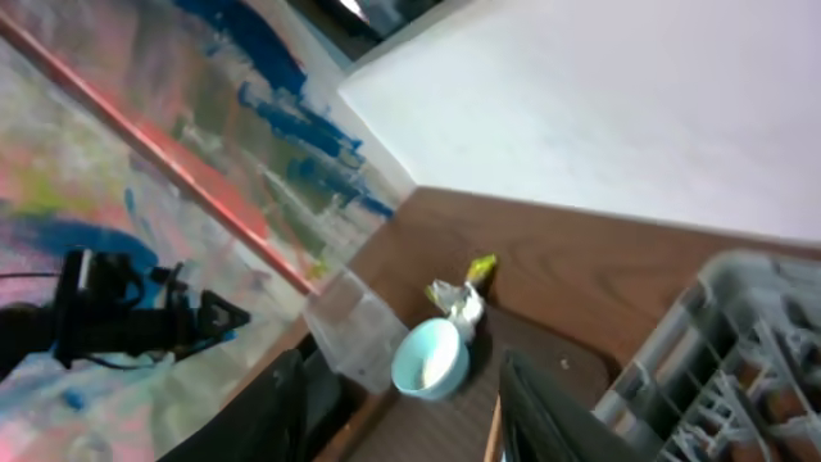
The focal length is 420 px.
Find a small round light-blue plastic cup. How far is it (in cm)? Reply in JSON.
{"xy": [434, 339], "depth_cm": 64.3}
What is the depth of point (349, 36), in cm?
100.0
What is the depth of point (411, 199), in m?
1.22
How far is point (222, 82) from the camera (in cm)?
100.7
